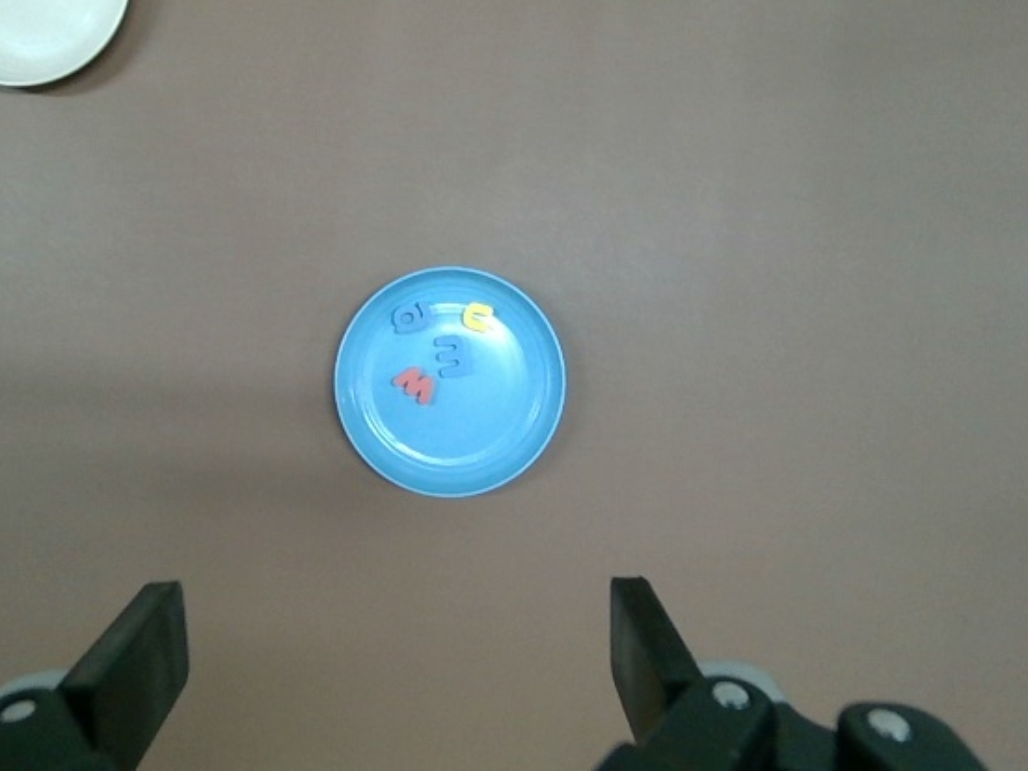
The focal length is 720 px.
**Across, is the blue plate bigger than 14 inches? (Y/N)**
N

